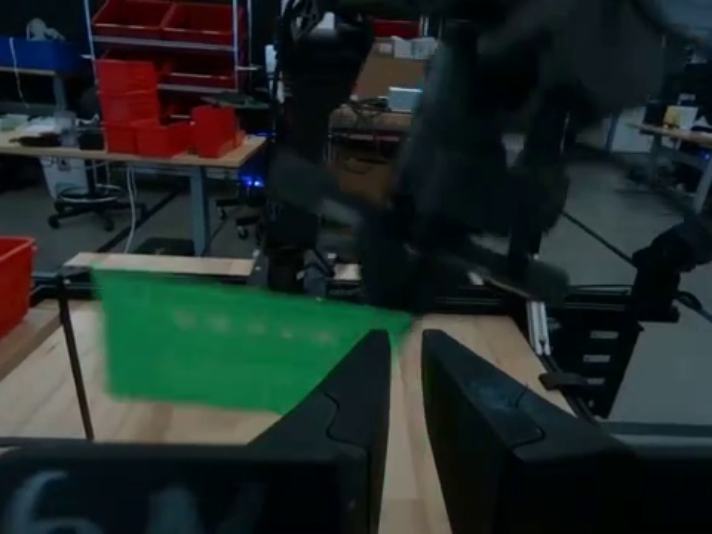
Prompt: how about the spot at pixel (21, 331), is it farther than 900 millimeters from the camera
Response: no

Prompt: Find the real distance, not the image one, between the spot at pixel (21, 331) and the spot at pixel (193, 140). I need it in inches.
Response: 83.3

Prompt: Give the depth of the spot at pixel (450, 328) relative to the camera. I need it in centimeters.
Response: 75.6

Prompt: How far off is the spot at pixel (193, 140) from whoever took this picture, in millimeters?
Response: 2331

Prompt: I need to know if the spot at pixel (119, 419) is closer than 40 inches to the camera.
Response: yes

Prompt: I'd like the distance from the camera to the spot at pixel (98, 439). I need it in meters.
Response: 0.491

